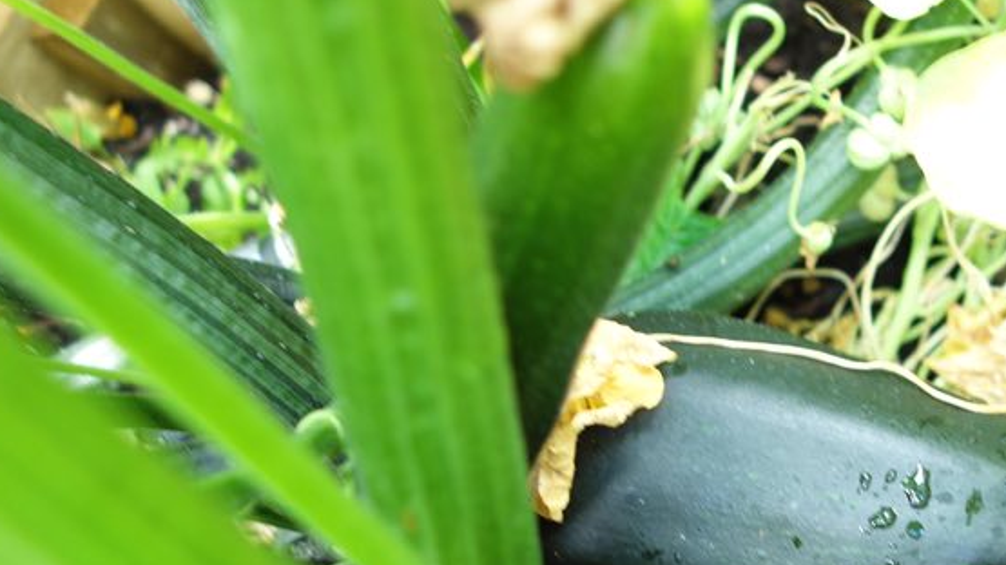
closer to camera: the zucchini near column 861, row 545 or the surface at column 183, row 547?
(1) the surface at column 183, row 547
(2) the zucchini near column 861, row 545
(1) the surface at column 183, row 547
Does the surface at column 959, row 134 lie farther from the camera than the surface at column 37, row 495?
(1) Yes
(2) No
(1) Yes
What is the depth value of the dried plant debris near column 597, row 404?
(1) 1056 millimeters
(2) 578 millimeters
(2) 578 millimeters
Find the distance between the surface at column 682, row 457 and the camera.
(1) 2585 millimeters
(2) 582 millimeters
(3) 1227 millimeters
(2) 582 millimeters
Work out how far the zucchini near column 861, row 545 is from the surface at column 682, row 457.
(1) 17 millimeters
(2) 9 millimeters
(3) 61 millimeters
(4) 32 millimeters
(3) 61 millimeters
